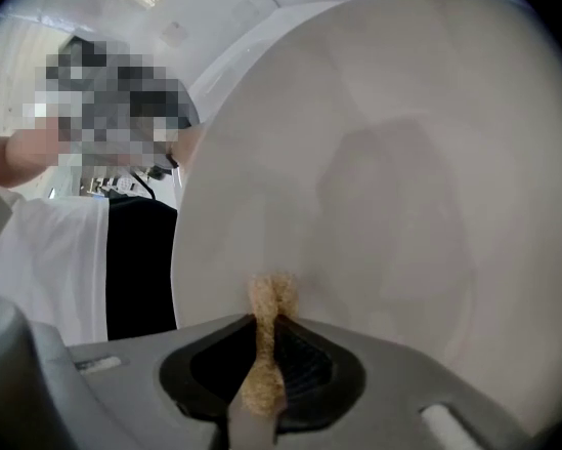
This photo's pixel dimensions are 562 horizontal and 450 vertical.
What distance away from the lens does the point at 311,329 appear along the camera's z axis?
0.249 feet

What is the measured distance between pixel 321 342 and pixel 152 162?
0.237 m

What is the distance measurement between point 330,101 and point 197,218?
15.5 cm

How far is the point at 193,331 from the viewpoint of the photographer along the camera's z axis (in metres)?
0.064

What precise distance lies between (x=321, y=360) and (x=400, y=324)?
0.233ft

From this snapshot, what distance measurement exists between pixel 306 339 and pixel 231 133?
0.165 meters

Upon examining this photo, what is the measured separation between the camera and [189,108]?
6.09 inches

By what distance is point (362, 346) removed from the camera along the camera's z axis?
5.4cm

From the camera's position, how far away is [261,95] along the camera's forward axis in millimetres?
116

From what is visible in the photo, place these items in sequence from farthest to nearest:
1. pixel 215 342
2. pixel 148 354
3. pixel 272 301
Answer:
pixel 272 301
pixel 215 342
pixel 148 354

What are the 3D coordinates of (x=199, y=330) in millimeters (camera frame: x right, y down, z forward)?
(-44, 57, 66)

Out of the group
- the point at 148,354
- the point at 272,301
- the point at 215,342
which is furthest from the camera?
the point at 272,301

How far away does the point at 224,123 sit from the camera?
0.124m

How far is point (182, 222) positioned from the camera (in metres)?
0.117

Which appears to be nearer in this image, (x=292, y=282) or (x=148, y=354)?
(x=148, y=354)

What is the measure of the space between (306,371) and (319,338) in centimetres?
2.1

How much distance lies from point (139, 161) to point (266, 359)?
0.241 m

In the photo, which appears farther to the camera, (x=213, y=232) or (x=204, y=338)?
(x=213, y=232)

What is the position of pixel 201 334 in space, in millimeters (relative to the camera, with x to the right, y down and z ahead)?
(-40, 56, 62)

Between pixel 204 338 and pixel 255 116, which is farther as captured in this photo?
pixel 255 116

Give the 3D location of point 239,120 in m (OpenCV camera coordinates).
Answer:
(-0.036, -0.096, 0.124)

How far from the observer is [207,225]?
0.416ft

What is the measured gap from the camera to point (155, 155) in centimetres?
14.1
